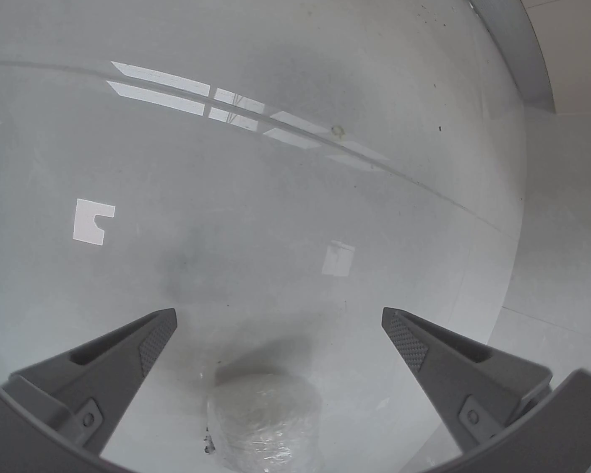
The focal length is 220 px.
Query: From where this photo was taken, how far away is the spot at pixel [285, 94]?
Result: Estimated at 10.5 cm.
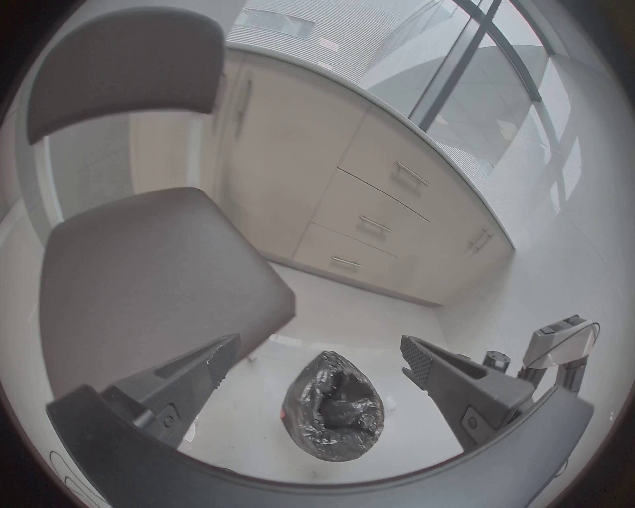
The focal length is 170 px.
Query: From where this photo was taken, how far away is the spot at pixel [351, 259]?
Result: Estimated at 77.8 cm.
